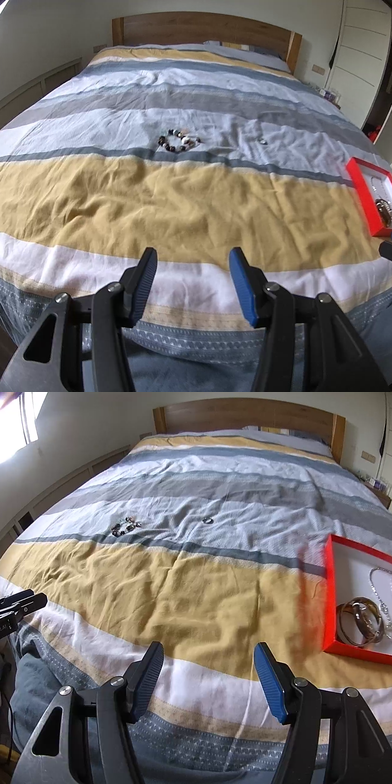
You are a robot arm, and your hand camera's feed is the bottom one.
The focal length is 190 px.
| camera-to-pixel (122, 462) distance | 109 cm |
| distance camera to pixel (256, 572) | 27 cm |
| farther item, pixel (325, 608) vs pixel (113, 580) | pixel (113, 580) |
